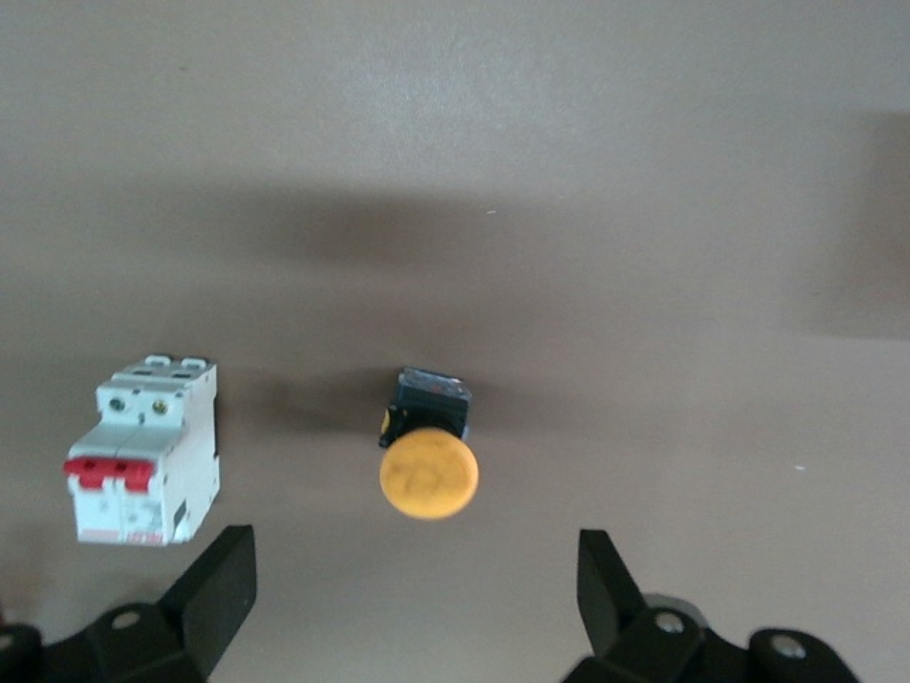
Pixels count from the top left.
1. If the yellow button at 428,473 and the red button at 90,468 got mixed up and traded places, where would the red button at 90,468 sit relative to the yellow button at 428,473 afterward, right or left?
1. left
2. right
2
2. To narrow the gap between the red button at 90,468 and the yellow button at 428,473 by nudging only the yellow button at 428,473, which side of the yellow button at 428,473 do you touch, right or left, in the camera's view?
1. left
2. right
2
